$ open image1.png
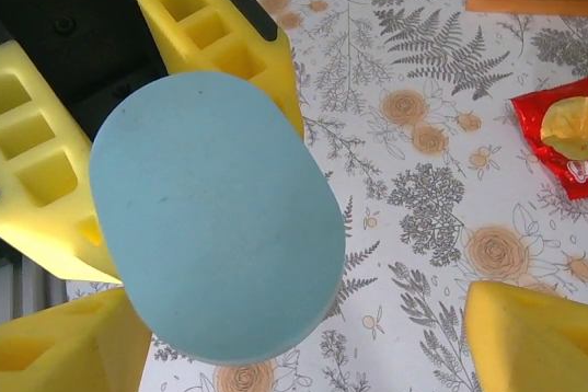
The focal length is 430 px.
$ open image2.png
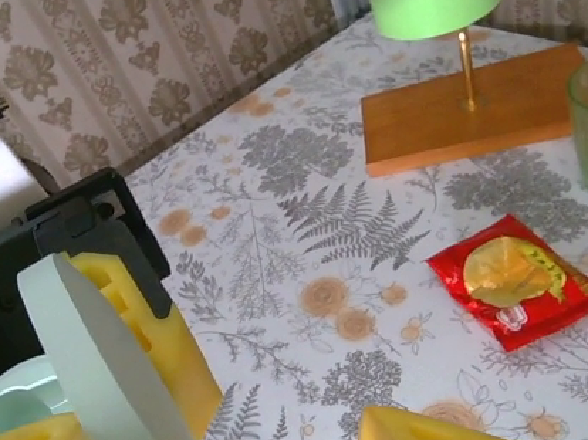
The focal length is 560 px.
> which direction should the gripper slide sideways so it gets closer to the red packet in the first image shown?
right
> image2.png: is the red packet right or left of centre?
right
